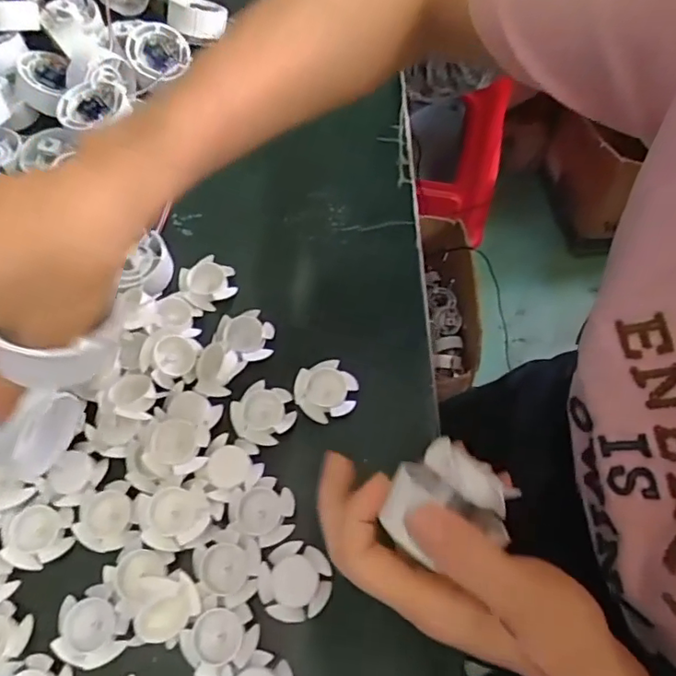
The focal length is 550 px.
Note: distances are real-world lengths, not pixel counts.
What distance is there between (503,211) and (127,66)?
1112 mm

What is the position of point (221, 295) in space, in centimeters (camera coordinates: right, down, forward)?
(-8.6, -3.2, 40.6)

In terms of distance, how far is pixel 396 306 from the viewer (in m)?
0.55

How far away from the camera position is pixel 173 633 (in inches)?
11.87

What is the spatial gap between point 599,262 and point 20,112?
120.5 centimetres

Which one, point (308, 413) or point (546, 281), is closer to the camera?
point (308, 413)

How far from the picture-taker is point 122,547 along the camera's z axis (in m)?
0.33

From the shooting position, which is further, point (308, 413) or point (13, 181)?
point (308, 413)

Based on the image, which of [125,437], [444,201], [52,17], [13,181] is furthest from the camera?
[444,201]

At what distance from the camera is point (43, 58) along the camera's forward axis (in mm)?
476

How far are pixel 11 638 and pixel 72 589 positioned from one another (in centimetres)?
3.7

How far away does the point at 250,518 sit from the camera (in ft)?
1.08

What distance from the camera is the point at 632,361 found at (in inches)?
11.16

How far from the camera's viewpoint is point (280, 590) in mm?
309

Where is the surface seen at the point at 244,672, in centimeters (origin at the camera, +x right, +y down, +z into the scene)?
(-5.0, 18.0, 29.4)

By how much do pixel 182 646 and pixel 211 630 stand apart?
17 millimetres

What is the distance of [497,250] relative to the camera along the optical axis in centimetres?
136.5

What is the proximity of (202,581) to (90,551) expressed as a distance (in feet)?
0.24

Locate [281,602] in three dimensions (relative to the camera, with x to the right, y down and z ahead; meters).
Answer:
(-0.032, 0.149, 0.307)

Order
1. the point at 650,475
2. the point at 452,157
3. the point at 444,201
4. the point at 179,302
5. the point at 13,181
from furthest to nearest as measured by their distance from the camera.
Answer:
the point at 452,157, the point at 444,201, the point at 179,302, the point at 650,475, the point at 13,181

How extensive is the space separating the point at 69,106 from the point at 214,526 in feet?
1.12

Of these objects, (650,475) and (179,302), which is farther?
(179,302)

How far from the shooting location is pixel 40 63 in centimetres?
47.4
